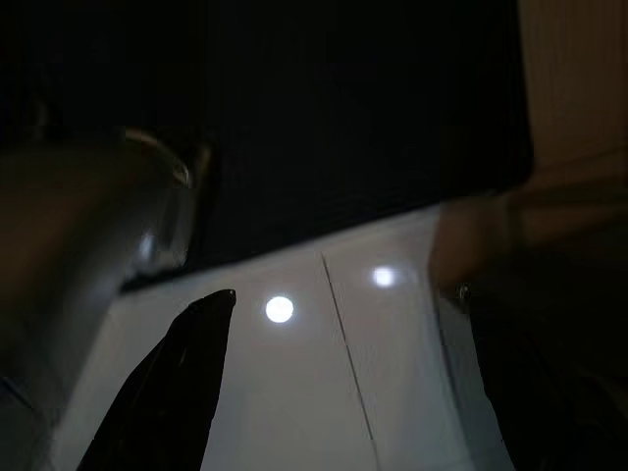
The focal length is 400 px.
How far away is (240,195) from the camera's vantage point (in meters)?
0.608

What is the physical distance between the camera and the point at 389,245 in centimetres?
67.7

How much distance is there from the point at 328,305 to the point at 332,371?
0.404ft

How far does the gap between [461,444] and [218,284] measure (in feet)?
1.889

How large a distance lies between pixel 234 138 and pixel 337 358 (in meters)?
0.410

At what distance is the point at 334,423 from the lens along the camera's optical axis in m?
0.724

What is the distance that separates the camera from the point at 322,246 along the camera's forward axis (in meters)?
0.658

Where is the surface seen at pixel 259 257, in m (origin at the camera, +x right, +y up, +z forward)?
(-0.089, -0.043, 0.645)

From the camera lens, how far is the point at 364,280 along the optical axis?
68.3 centimetres

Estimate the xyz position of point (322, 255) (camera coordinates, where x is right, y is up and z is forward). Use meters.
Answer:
(0.013, -0.041, 0.662)

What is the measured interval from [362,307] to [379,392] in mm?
168

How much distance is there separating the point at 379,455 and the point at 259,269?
433mm

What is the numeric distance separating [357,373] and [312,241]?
257mm

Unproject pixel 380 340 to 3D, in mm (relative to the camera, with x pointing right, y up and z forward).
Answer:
(117, -195, 706)

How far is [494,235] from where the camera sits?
723 mm

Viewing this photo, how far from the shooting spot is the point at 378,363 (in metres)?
0.713

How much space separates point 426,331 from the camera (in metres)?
0.716

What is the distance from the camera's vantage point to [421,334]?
28.14 inches
